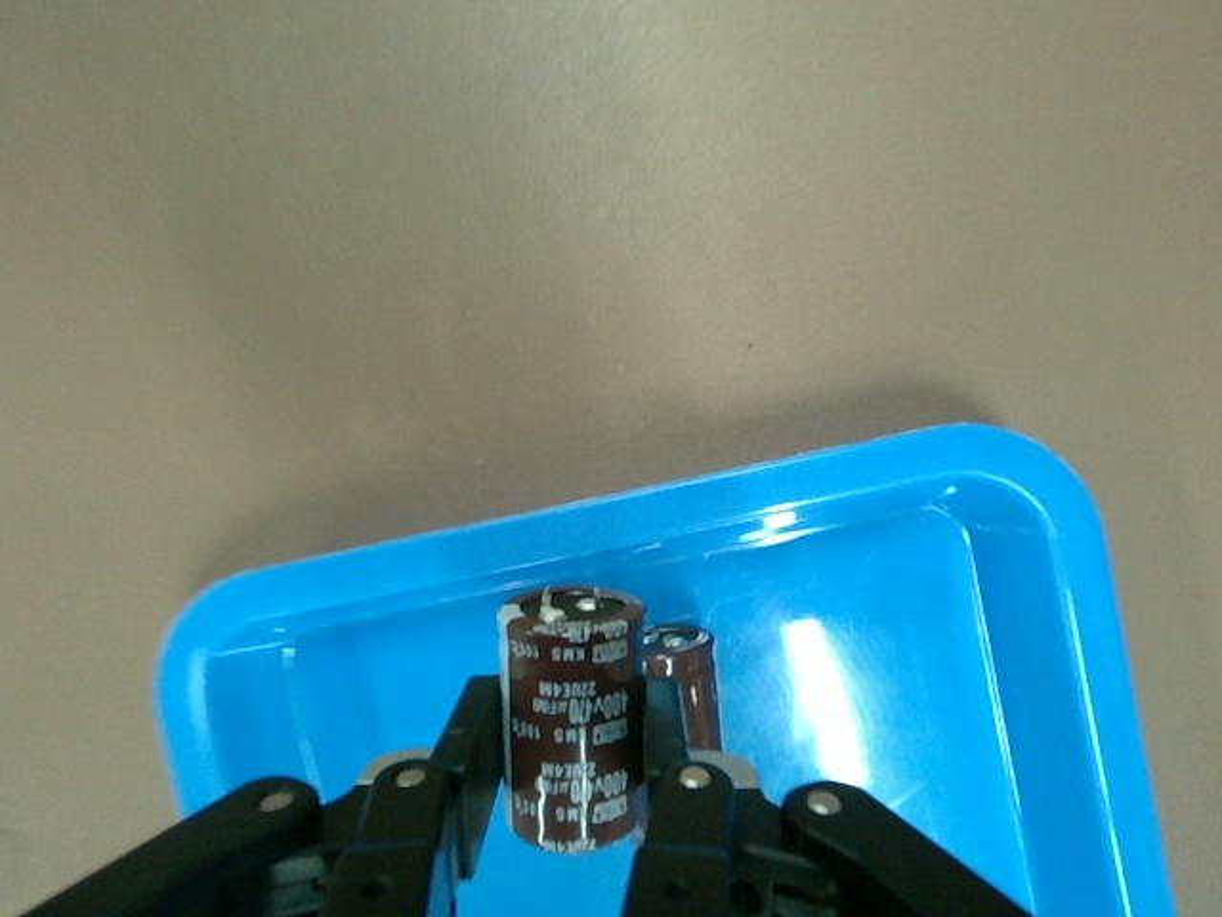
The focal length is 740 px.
Q1. In camera depth, does carrying the brown electrolytic capacitor located at 676,648 to the dark maroon cylindrical electrolytic capacitor located at 569,639 take it farther from the lens or closer to the lens?
A1. closer

Q2. In this gripper camera view, is the dark maroon cylindrical electrolytic capacitor located at 569,639 too wide to fit between fingers that open to 50 millimeters? True or false?
A2. False.

